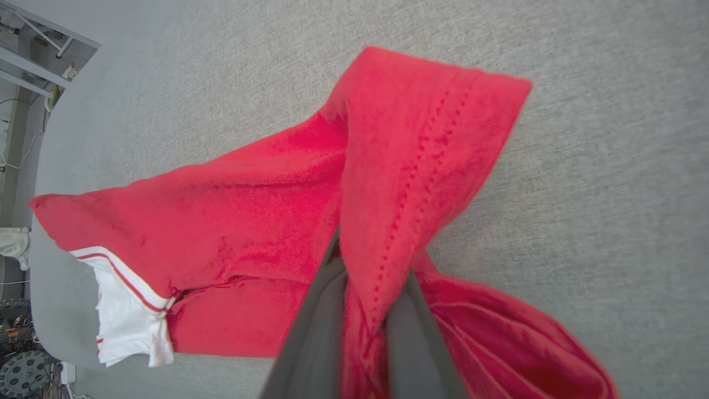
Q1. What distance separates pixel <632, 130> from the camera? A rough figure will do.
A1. The depth is 4 inches.

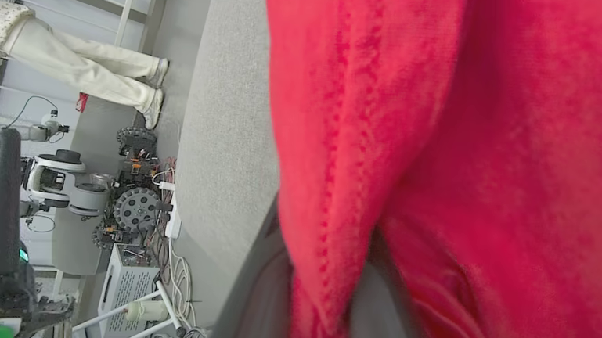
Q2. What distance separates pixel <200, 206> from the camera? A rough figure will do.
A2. The depth is 17 inches.

